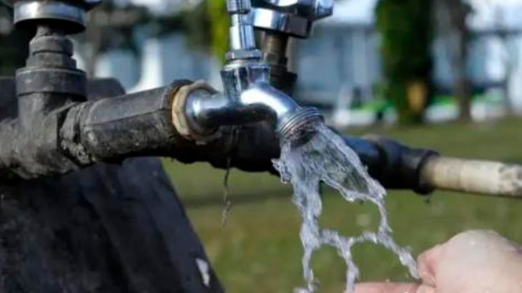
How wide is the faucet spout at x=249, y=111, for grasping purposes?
2.2 cm.

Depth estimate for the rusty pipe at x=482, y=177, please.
130.6 cm.

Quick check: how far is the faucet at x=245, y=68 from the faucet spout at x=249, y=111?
2.3 cm.

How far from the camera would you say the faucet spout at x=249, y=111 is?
101.3 cm.

